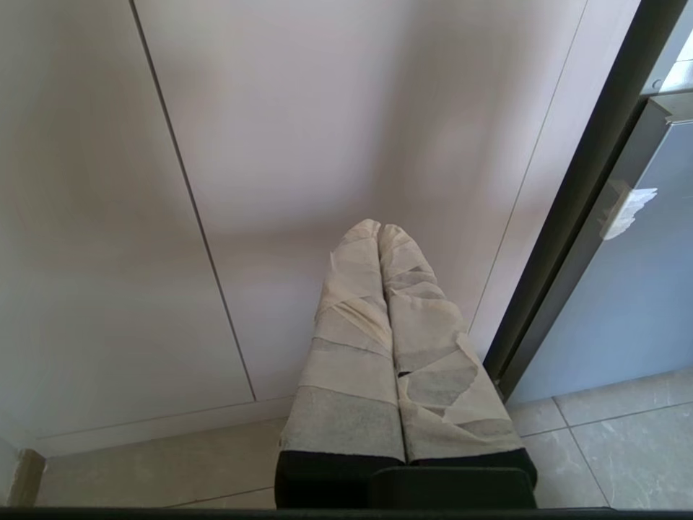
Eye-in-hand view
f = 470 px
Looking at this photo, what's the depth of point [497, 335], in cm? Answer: It's 106 cm away.
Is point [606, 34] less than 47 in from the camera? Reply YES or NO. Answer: YES
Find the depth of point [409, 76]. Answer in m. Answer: Approximately 0.52 m.
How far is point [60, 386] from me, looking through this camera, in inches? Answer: I'd estimate 32 in.
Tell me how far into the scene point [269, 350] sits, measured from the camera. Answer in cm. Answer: About 87 cm.
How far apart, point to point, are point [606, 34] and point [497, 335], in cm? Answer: Roughly 67 cm in a straight line.
